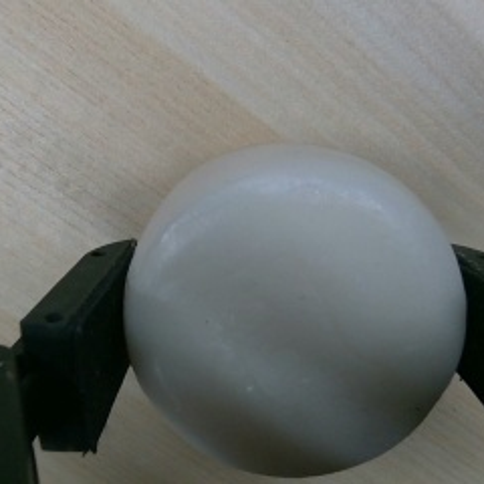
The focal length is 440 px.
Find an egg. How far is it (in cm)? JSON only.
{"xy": [295, 297], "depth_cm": 7.4}
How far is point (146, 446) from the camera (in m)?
0.132
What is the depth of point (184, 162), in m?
0.110
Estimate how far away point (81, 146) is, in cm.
10.8
